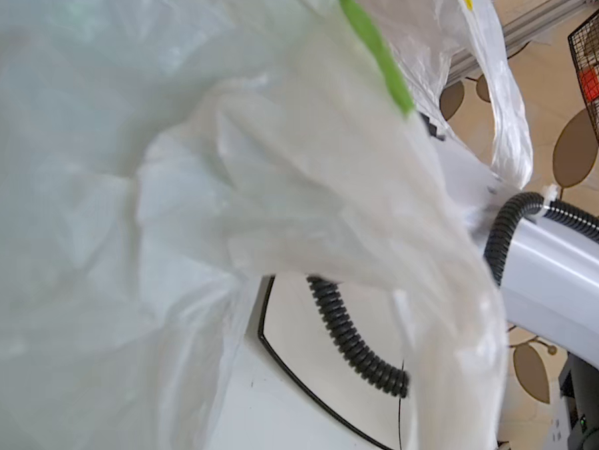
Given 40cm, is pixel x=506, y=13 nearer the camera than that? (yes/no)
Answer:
No.
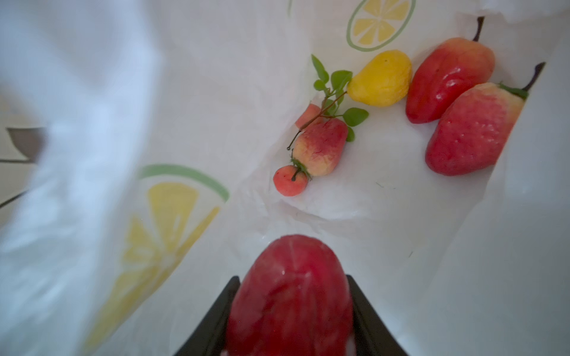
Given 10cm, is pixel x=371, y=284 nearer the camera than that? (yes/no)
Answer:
No.
